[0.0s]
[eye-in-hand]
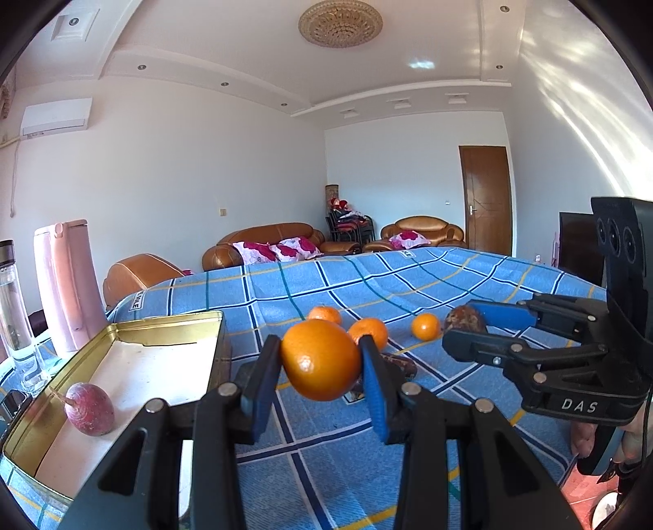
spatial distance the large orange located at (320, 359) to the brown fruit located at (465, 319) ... 0.106 metres
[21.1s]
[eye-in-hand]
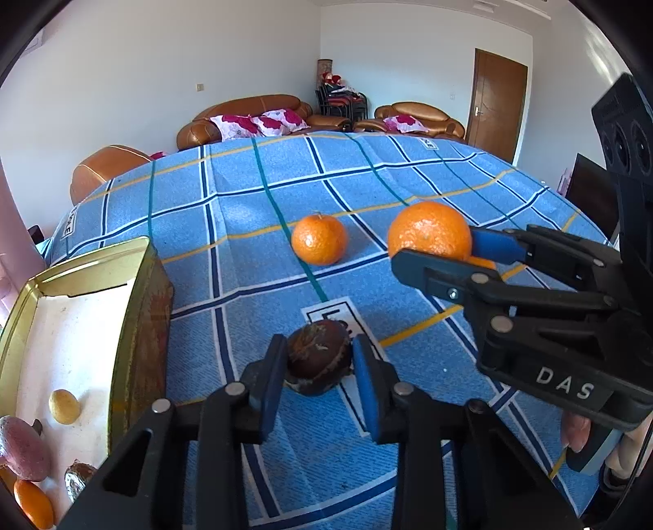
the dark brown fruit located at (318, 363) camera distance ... 0.109 metres
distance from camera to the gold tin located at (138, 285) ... 0.126 metres
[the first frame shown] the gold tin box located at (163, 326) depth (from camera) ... 0.296 metres
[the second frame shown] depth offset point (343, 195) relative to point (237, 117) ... -1.663 metres
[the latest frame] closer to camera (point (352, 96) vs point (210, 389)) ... Point (210, 389)
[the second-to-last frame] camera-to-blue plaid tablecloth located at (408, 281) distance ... 0.493 metres
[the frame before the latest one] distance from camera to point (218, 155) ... 2.652 metres
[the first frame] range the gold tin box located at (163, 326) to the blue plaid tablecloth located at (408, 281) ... 0.452 metres
